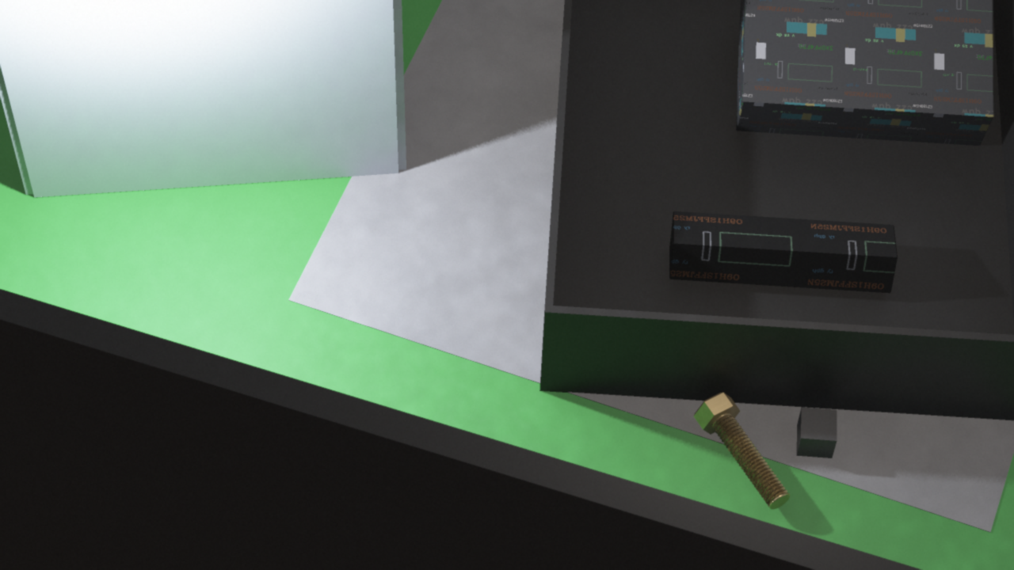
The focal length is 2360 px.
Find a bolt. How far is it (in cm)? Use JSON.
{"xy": [741, 447], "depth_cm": 188.3}
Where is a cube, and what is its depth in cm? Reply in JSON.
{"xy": [817, 432], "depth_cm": 188.5}
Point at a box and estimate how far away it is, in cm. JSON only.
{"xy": [783, 252], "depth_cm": 195.6}
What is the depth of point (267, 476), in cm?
146.0
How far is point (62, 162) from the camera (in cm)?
199.6
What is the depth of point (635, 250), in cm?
201.2
